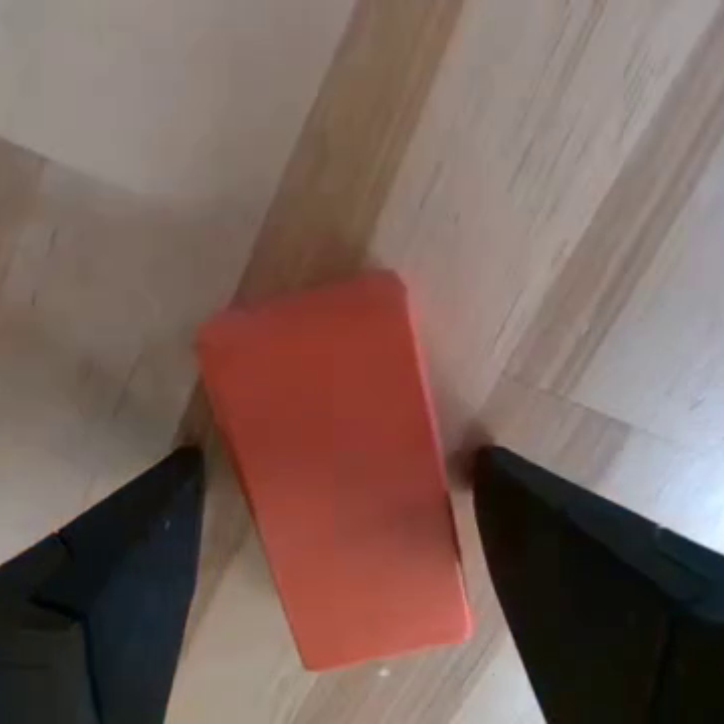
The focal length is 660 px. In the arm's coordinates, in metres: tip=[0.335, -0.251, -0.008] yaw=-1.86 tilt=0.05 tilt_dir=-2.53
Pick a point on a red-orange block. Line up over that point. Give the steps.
Red-orange block: at (334, 467)
Going straight down, the gripper lands at: (344, 474)
Offset right in the picture ~ -0.004 m
Offset up in the picture ~ 0.010 m
Picture right, in the arm's axes = (cos(yaw), sin(yaw)) = (cos(-1.86), sin(-1.86)) = (-0.285, -0.958)
Picture up, in the arm's axes = (-sin(yaw), cos(yaw)) = (0.958, -0.285)
Move = offset right * picture right + offset up * picture up = -0.004 * (-0.285, -0.958) + 0.010 * (0.958, -0.285) = (0.011, 0.001) m
Goal = tip + move = (0.335, -0.251) + (0.011, 0.001) = (0.346, -0.250) m
Length of the move = sqrt(0.011**2 + 0.001**2) = 0.011 m
Lined up before the move (within 0.02 m)? 0.011 < 0.02, so yes
